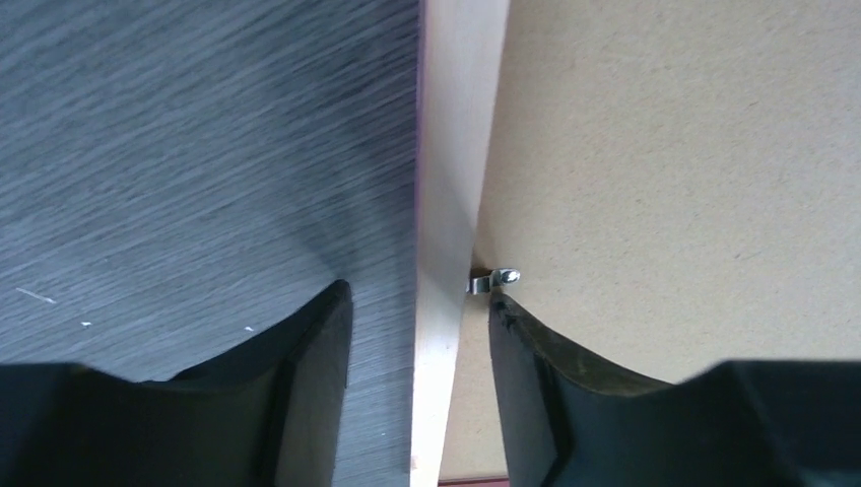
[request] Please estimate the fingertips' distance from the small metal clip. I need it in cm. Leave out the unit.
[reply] 3.1
